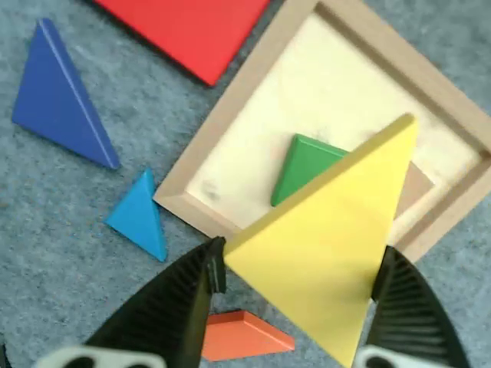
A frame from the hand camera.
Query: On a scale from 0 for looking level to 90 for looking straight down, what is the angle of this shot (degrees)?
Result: 69°
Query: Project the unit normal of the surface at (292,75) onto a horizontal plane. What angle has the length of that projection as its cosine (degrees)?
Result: 86°
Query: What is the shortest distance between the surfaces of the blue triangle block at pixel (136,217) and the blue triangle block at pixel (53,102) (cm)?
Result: 1 cm
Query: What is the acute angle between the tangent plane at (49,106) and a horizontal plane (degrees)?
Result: 1°
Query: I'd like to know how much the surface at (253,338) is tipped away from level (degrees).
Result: 4°
